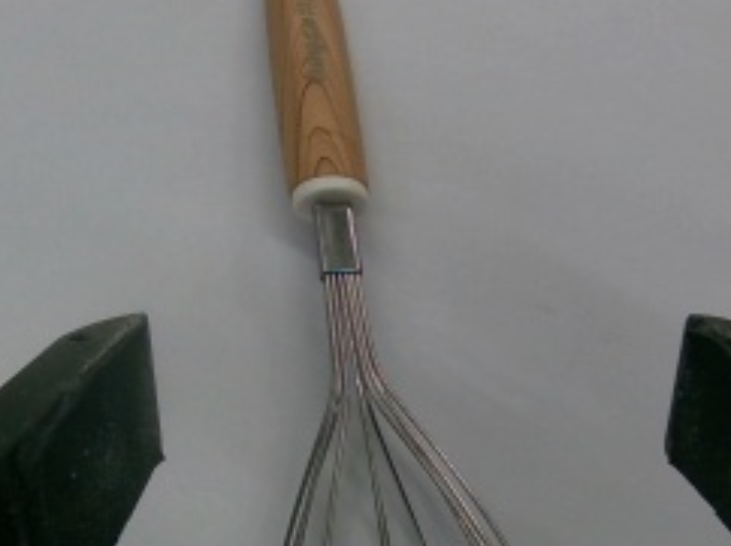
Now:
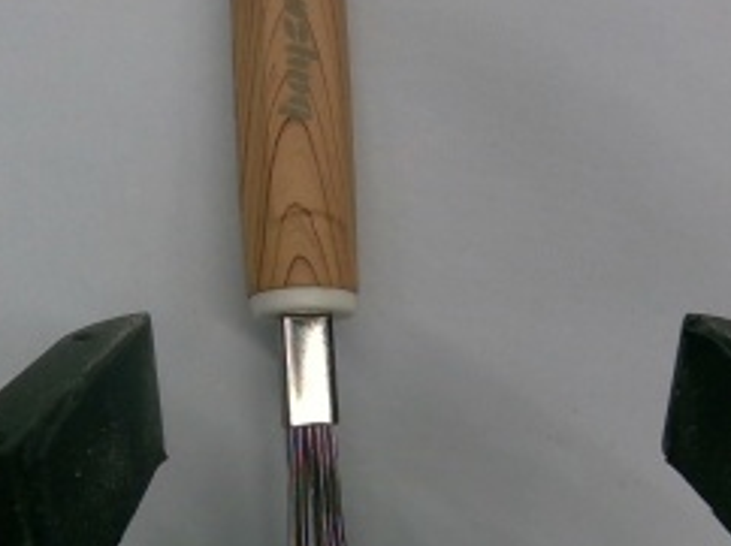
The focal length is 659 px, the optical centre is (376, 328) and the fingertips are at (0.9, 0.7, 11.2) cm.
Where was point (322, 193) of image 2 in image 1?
[337, 122]
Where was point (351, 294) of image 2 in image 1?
[364, 188]
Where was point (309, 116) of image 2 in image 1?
[324, 79]
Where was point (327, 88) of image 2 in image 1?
[335, 65]
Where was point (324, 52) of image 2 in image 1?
[331, 46]
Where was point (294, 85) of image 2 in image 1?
[313, 64]
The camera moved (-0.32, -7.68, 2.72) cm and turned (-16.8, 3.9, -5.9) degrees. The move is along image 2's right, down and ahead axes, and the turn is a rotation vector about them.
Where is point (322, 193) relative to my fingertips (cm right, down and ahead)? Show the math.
Match in image 1: (337, 122)
Lens distortion: small
Without the rotation = (337, 122) rotated by (16.8, -3.9, 5.9) degrees = (318, -127)
Parallax in y = -127 - 193 = -320 px
Pixels from centre = -127 - 328 = -455 px
Depth = (focal length * move down - pixels from centre * move ahead) / parallax = (659 * (-7.68) - (-455) * 2.72) / (-320) = (-5061.12 - (-1237.6)) / (-320) = -3823.52 / (-320) = 11.9 cm
Right of the camera = (x - centre x) * depth / focal length = (322 - 376) * 11.9 / 659 = -1.0 cm
Down from the camera = (y - centre y) * depth / focal length = (193 - 328) * 11.9 / 659 = -2.4 cm
From the fingertips = (right, down, depth) - fingertips = (-1.0, -2.4, 11.9) - (0.9, 0.7, 11.2) = (-1.9, -3.1, 0.7) cm
If I closed now, would that point be between the fingertips? no
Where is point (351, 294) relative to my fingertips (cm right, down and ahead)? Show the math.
Match in image 1: (364, 188)
Lens distortion: small
Without the rotation = (364, 188) rotated by (16.8, -3.9, 5.9) degrees = (342, -38)
Parallax in y = -38 - 294 = -332 px
Pixels from centre = -38 - 328 = -366 px
Depth = (focal length * move down - pixels from centre * move ahead) / parallax = (659 * (-7.68) - (-366) * 2.72) / (-332) = (-5061.12 - (-995.52)) / (-332) = -4065.6 / (-332) = 12.2 cm
Right of the camera = (x - centre x) * depth / focal length = (351 - 376) * 12.2 / 659 = -0.5 cm
Down from the camera = (y - centre y) * depth / focal length = (294 - 328) * 12.2 / 659 = -0.6 cm
From the fingertips = (right, down, depth) - fingertips = (-0.5, -0.6, 12.2) - (0.9, 0.7, 11.2) = (-1.4, -1.3, 1.0) cm
If I closed now, would that point be between the fingertips? maybe
